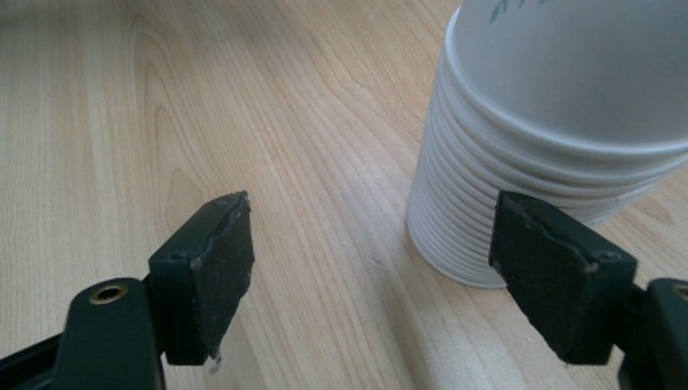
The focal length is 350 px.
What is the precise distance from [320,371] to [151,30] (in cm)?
28.6

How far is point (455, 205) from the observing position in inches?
4.77

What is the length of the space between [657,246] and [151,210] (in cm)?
26.2

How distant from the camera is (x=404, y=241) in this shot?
7.05 inches

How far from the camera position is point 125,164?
0.214m

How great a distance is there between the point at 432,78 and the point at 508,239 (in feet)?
0.580

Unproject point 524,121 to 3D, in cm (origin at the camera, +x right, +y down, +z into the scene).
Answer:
(4.2, -1.7, 8.0)

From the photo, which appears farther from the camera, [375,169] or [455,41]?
[375,169]

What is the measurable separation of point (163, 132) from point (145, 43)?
10.0cm

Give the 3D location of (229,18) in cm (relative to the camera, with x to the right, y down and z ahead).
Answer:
(-9.2, -14.2, 28.4)

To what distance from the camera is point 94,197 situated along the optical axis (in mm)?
203

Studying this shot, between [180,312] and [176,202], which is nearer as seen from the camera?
[180,312]

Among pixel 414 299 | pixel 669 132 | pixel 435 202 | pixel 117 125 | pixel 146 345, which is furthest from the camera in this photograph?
pixel 117 125

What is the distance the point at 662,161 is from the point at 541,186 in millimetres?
30

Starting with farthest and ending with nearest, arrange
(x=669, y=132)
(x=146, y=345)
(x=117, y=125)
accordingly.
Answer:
1. (x=117, y=125)
2. (x=669, y=132)
3. (x=146, y=345)

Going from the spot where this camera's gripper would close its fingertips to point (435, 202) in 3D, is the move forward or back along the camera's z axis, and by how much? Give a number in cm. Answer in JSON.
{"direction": "forward", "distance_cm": 2.1}

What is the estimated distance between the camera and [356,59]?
0.250 meters

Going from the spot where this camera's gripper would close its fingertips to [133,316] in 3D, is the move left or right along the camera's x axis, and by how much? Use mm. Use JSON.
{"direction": "left", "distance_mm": 44}

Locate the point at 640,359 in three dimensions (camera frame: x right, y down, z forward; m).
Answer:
(0.052, 0.029, 0.061)

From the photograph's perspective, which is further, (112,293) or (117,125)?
(117,125)

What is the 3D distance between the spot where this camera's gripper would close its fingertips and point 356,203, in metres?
0.079

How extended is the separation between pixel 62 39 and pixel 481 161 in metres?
0.343

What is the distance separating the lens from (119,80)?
0.833ft

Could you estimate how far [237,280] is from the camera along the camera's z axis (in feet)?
0.289

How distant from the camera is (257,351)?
0.157 m

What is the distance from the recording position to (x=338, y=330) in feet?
0.521

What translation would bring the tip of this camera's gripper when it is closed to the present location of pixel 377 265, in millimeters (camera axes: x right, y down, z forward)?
(8, 28, 61)
